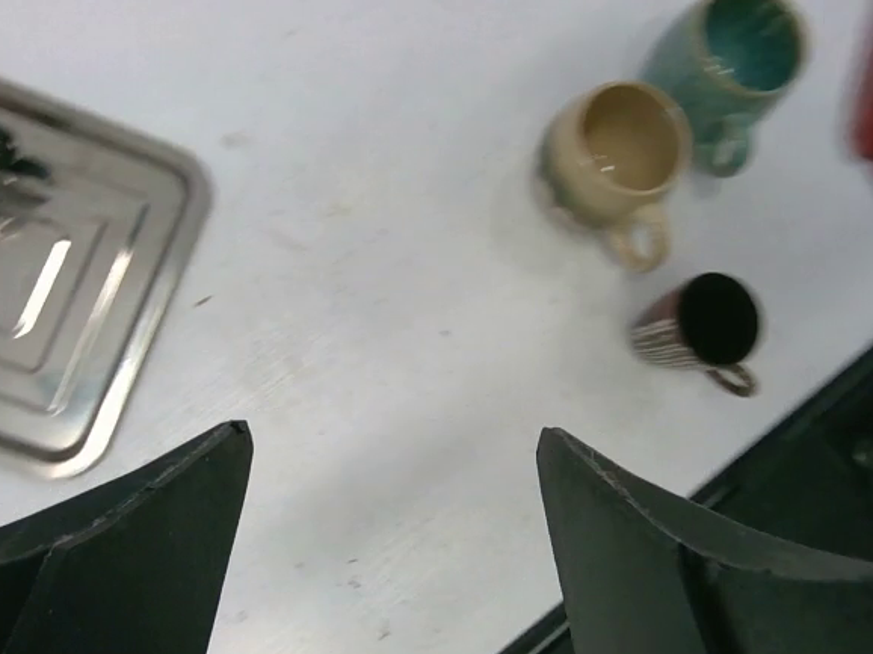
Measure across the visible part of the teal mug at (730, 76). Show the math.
True size ≈ 9.9 cm
Endpoints: (664, 37), (775, 103)
Size in the image = sqrt((775 - 664)^2 + (103 - 37)^2) = 129 px
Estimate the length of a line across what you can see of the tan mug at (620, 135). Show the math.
True size ≈ 10.1 cm
Endpoints: (600, 227), (632, 82)
Size in the image = sqrt((632 - 600)^2 + (227 - 82)^2) = 148 px
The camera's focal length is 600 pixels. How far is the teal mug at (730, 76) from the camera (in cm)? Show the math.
Distance from the camera = focal length * true size / size in the image = 600 * 9.9 / 129 = 46.0 cm
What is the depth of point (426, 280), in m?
0.468
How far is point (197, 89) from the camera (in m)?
0.459
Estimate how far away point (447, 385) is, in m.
0.461
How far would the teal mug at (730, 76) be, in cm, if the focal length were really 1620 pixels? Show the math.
Distance from the camera = focal length * true size / size in the image = 1620 * 9.9 / 129 = 124.3 cm
